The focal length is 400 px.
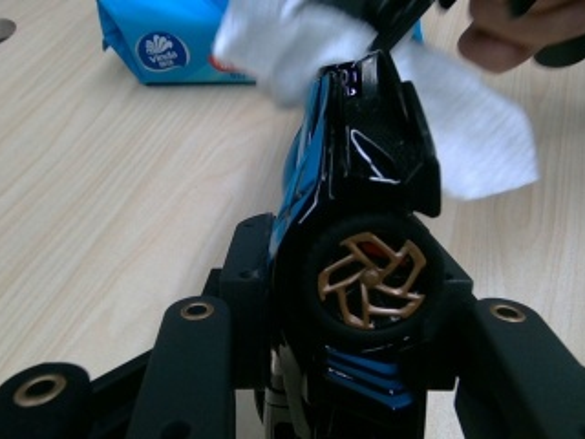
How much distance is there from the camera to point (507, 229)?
8.49 inches

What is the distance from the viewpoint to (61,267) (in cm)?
21.3

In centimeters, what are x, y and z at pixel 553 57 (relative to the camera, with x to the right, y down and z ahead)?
(11.5, -7.1, 17.3)

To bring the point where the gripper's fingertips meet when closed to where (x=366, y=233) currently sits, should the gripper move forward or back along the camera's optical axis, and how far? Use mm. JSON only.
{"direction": "back", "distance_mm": 42}

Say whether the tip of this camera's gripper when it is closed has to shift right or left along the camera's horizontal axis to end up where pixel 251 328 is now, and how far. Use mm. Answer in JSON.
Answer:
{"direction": "left", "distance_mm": 17}

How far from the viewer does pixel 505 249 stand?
209 mm

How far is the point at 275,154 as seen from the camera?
252mm

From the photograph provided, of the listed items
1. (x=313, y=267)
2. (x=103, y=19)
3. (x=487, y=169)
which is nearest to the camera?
(x=313, y=267)

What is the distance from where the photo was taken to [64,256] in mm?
217

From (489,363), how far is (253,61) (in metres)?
0.087

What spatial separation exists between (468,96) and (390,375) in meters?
0.096

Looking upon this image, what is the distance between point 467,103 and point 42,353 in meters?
0.211

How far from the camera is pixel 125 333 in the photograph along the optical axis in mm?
192

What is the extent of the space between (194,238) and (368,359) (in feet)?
0.531

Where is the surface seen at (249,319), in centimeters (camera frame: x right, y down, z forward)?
(-0.8, 1.9, 7.4)

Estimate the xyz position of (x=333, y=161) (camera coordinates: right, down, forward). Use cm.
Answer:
(0.8, -1.1, 7.4)

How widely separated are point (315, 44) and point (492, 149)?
0.068 m

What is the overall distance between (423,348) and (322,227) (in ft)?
0.096

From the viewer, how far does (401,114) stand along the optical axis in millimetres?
76

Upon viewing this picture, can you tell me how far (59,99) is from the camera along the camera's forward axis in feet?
0.959

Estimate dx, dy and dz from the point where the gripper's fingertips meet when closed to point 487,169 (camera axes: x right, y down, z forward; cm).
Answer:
(5.3, -2.4, 1.3)

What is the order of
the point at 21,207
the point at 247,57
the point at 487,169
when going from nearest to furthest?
the point at 247,57
the point at 487,169
the point at 21,207

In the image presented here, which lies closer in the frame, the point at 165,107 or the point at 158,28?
the point at 158,28

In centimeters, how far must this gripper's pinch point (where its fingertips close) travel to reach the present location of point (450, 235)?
12.7

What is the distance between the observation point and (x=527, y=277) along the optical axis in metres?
0.199

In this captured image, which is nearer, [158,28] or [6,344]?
[6,344]

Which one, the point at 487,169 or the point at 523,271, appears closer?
the point at 487,169
